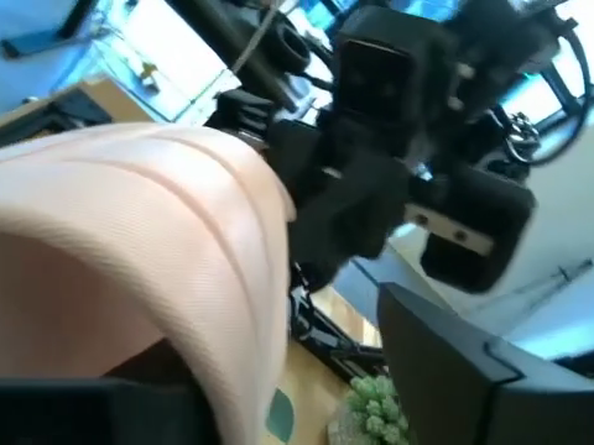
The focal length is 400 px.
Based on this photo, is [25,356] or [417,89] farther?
[417,89]

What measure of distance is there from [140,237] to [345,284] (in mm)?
2561

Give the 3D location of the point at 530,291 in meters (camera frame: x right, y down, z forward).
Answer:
(2.001, 0.593, 3.543)

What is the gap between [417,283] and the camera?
137.47 inches

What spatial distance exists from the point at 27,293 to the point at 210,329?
7.1cm

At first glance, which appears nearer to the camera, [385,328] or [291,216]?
[385,328]

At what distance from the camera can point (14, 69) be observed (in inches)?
55.81

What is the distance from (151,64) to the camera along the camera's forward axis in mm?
1962

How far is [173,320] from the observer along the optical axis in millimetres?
60

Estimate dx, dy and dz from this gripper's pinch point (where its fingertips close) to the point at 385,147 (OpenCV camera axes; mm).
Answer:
(45, -62, 115)

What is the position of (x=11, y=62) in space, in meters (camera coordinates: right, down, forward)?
(-1.066, -0.599, 1.430)

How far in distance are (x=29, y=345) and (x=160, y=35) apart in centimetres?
245.3

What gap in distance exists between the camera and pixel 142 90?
1.843 m

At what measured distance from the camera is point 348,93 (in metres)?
0.223

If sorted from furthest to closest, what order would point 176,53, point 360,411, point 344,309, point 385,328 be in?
1. point 176,53
2. point 344,309
3. point 360,411
4. point 385,328

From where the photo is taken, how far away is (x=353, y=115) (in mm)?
229

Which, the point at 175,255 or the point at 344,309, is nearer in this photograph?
the point at 175,255

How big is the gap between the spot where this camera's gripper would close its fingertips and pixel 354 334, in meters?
0.660

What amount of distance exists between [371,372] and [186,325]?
60.5cm

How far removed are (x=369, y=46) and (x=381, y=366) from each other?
0.512m

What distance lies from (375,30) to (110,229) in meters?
0.188

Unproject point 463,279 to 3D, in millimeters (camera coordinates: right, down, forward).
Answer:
(89, 31, 221)

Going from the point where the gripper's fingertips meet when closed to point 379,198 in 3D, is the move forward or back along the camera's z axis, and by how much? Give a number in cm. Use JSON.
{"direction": "forward", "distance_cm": 9.6}

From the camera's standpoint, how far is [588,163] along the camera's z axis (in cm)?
298.3

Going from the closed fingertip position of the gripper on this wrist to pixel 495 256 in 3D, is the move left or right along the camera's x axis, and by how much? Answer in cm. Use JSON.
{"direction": "right", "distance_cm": 9.7}

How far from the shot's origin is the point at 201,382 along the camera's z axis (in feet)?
0.199

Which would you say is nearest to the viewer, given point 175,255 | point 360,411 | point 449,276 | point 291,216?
point 175,255
